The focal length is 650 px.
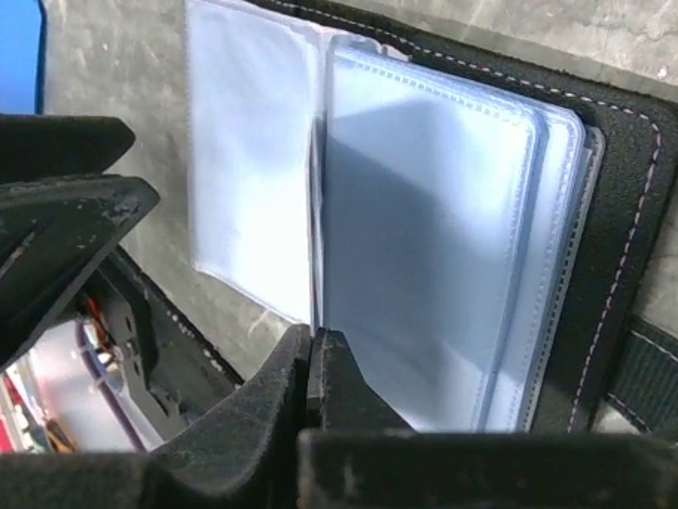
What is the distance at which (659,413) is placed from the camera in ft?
0.402

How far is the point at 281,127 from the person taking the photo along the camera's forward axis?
178 mm

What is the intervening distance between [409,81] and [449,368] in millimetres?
68

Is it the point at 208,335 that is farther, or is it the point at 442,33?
the point at 208,335

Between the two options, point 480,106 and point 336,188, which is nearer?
point 480,106

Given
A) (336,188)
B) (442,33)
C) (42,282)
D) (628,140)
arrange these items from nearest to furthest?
(628,140), (442,33), (336,188), (42,282)

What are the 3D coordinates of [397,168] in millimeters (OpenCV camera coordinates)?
(13, -19, 145)

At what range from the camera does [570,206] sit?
0.380 ft

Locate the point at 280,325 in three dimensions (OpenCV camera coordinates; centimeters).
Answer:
(-2.2, 2.6, 24.1)

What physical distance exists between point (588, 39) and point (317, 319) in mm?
113

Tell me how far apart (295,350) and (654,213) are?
2.75 inches

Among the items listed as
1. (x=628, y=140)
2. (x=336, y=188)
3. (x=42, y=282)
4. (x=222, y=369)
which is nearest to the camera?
(x=628, y=140)

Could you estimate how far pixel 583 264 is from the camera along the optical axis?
119 mm

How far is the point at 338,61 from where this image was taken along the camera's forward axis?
14.8 cm

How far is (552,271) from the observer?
4.86 inches

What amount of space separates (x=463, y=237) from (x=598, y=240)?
1.17 inches

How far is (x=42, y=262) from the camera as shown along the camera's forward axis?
0.696 ft

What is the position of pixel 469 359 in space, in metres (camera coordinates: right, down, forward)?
(0.030, 0.024, 0.149)

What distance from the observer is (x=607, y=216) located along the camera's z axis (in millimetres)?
113

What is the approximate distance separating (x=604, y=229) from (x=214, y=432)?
0.075 metres

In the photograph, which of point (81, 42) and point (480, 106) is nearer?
point (480, 106)

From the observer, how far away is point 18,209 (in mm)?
200
